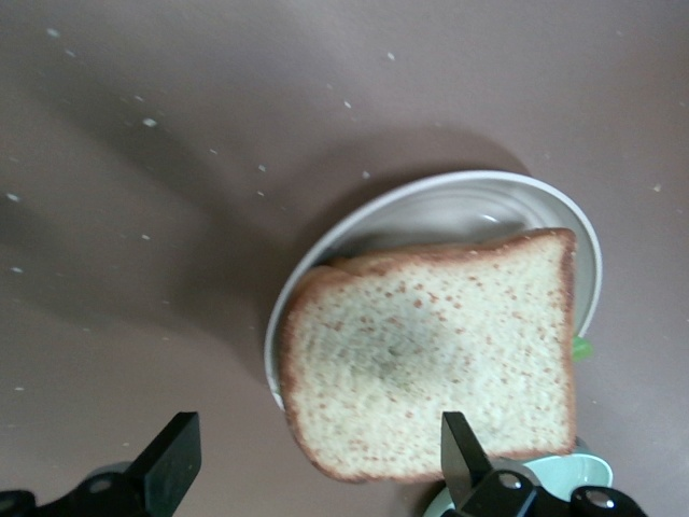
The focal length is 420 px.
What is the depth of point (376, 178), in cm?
20.7
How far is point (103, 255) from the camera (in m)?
0.194
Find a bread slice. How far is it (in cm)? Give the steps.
Pixel: (401, 336)
Endpoints: (281, 381), (570, 343)
Apparent size = √((570 - 281)² + (381 - 343)²) = 291 px
Real size ≈ 15.6 cm
Depth = focal length · real size / apparent size = 420 · 15.6 / 291 = 22.5 cm
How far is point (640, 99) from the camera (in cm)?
21.8
